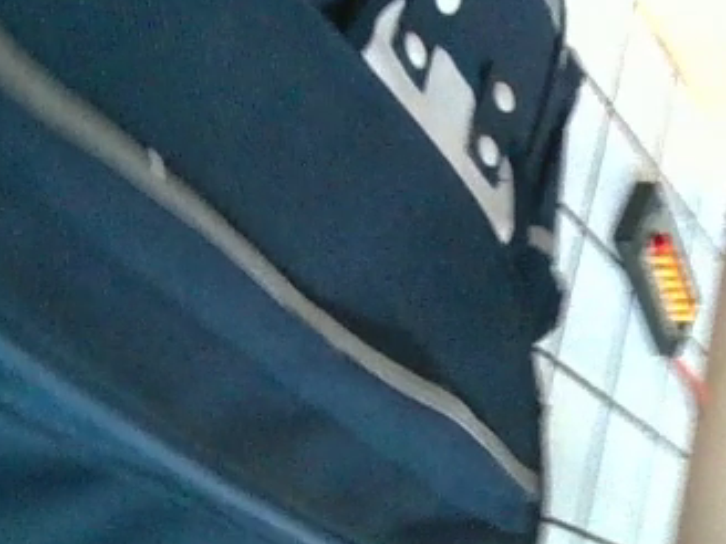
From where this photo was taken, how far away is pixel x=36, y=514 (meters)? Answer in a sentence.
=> In this image, the depth of pixel x=36, y=514 is roughly 0.193 meters.
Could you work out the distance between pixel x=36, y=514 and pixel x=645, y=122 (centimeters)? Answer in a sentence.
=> A straight line from pixel x=36, y=514 to pixel x=645, y=122 would be 61.9 centimeters long.
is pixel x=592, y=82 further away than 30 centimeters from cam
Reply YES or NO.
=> YES
